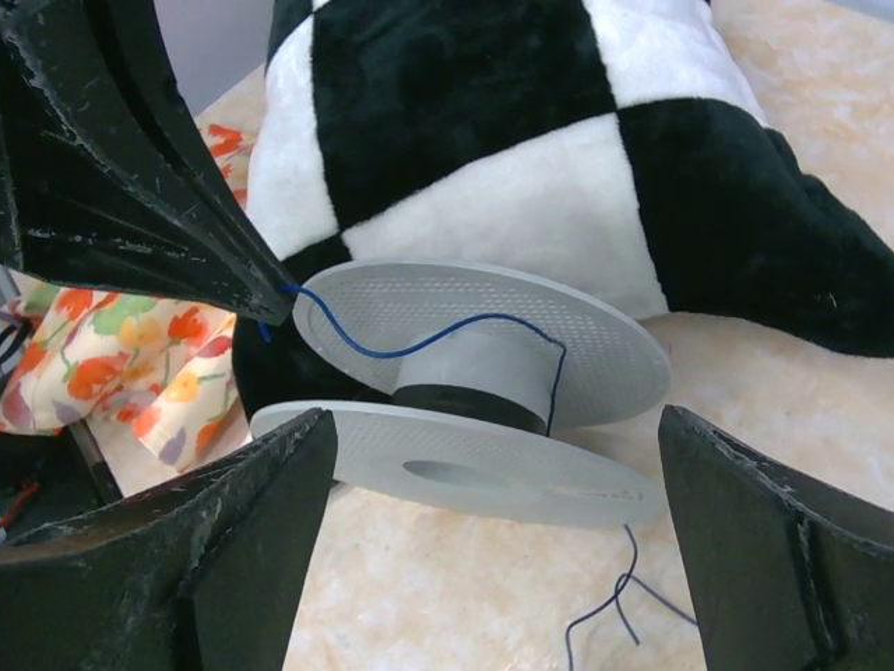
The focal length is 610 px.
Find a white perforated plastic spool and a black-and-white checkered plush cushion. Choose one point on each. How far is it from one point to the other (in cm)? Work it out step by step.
White perforated plastic spool: pixel (544, 475), depth ≈ 25.0 cm
Black-and-white checkered plush cushion: pixel (535, 136), depth ≈ 29.6 cm
Difference in the image plane ≈ 15.6 cm
Depth difference = 29.6 − 25.0 = 4.6 cm
Total distance = √(difference in the image plane² + depth difference²) = √(15.6² + 4.6²) = 16.3 cm
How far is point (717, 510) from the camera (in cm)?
11.1
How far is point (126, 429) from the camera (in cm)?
49.5
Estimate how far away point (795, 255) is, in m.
0.300
